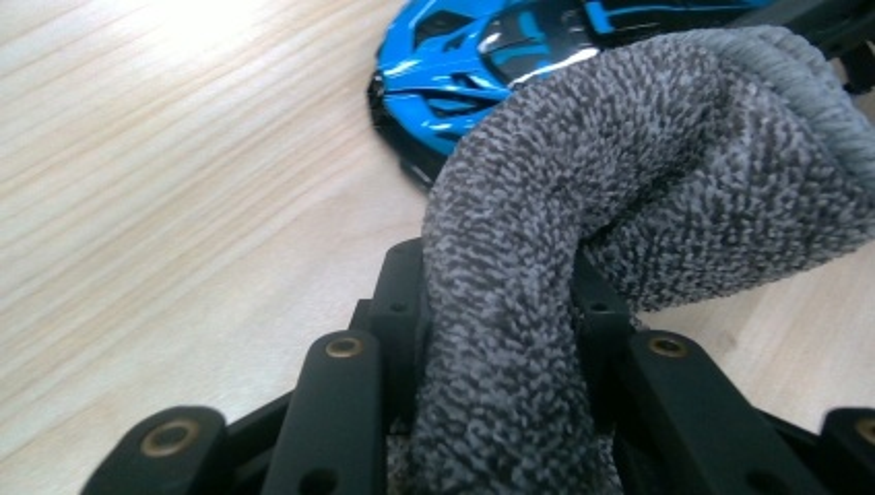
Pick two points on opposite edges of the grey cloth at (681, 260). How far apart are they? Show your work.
Actual size ≈ 6.8 cm
Endpoints: (426, 260), (826, 260)
Size in pixels = 826 − 426 = 400 px
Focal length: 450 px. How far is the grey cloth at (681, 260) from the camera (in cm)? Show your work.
Depth = focal length × actual size ÷ size in pixels = 450 × 6.8 ÷ 400 = 7.7 cm
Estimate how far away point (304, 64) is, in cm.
15.0
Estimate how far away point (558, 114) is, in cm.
7.6
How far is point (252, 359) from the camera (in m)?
0.11
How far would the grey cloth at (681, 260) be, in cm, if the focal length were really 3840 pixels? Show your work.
Depth = focal length × actual size ÷ size in pixels = 3840 × 6.8 ÷ 400 = 65.3 cm
